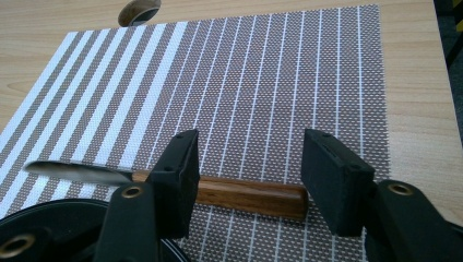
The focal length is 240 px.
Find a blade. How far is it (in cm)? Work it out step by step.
Position in the image: (75, 171)
Endpoints: (76, 181), (79, 163)
Size in the image = √((79 - 76)² + (181 - 163)²) = 18 px
Real size ≈ 1.2 cm
Distance from the camera = focal length × real size / size in the image = 240 × 1.2 / 18 = 16.0 cm
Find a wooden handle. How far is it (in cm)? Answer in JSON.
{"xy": [268, 199], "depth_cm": 9.5}
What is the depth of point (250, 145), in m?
0.14
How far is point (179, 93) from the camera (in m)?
0.18
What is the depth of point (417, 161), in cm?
11.8
